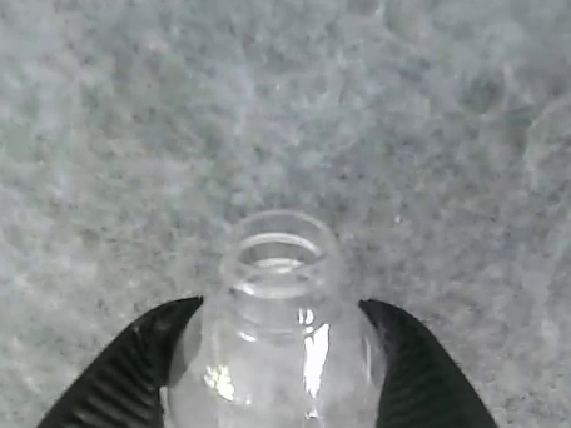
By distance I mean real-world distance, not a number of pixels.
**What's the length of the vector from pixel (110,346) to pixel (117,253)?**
2.7 cm

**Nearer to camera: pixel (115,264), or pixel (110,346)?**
Pixel (110,346)

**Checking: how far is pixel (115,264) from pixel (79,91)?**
3.9 cm

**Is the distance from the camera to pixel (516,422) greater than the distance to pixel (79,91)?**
Yes

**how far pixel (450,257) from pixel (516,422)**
5.0 cm

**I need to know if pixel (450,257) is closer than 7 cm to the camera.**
No

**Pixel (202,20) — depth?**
10.3 cm

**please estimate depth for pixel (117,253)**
12.8 cm

